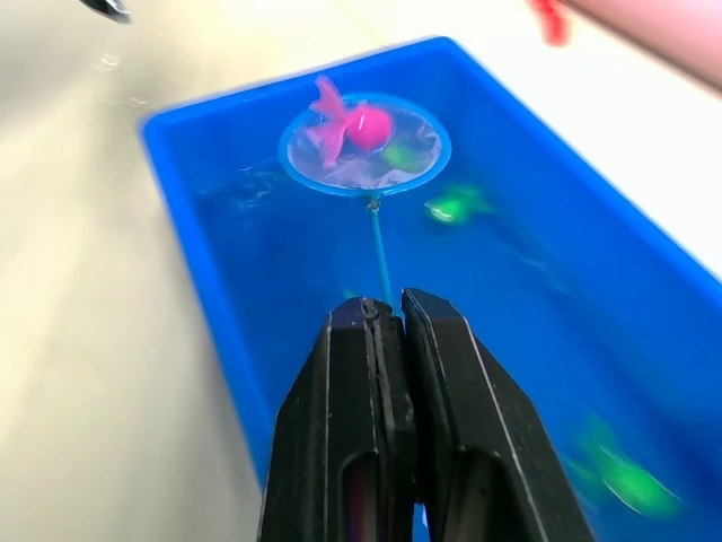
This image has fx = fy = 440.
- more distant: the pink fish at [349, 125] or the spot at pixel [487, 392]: pink fish at [349, 125]
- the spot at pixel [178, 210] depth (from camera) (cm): 20.4
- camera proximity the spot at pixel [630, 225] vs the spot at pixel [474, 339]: spot at pixel [474, 339]
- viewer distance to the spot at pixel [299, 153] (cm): 19.4
